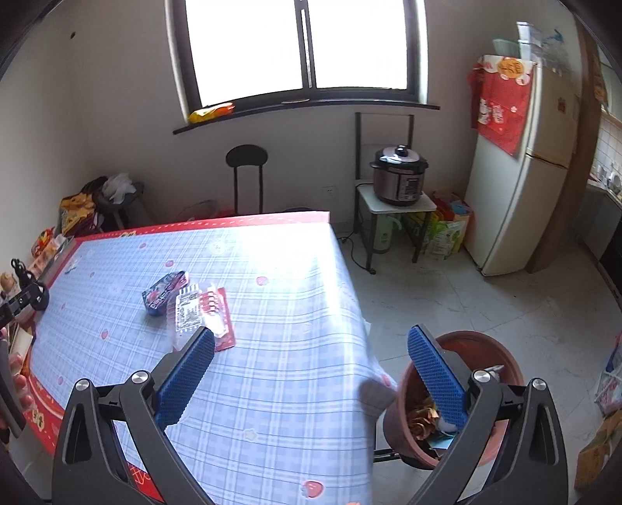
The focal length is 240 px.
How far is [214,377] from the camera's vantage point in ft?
1.05

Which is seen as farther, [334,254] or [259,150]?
[259,150]

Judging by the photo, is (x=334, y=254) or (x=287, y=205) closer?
(x=334, y=254)

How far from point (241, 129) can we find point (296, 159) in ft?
1.19

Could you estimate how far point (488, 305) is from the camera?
1.12m

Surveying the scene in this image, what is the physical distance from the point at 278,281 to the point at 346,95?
1263mm

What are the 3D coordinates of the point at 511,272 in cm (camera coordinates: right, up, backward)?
(144.3, -10.0, -125.6)

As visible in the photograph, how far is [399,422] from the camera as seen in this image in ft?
0.90

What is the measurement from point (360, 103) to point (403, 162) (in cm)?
45.0

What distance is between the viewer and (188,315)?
1.171ft

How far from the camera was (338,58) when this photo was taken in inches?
40.37

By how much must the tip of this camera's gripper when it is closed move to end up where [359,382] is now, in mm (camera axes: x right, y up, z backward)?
(62, -120, -139)

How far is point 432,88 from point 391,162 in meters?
0.67

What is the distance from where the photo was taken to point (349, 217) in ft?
5.36

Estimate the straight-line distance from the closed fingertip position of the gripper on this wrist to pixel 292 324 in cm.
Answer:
26.7

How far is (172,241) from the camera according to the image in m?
0.60

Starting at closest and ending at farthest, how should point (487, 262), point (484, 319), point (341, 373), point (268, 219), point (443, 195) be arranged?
point (341, 373) < point (268, 219) < point (484, 319) < point (487, 262) < point (443, 195)

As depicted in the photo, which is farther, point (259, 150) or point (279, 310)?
point (259, 150)

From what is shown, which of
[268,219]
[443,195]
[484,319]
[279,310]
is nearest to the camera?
[279,310]

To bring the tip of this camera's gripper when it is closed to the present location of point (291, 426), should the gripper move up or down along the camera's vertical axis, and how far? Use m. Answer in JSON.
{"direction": "down", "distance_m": 0.182}

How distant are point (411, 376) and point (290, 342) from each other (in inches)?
8.21

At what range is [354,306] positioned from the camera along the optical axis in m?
0.39

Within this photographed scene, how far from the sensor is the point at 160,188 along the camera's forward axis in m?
1.31

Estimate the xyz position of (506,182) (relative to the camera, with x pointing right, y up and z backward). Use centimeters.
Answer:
(107.0, 41.4, -92.2)

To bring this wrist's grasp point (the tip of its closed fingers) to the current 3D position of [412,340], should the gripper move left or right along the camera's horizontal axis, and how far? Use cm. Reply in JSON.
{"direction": "right", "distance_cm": 5.0}

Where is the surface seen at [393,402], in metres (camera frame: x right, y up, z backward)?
(0.131, -0.225, -0.309)

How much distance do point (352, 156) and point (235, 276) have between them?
114.5 centimetres
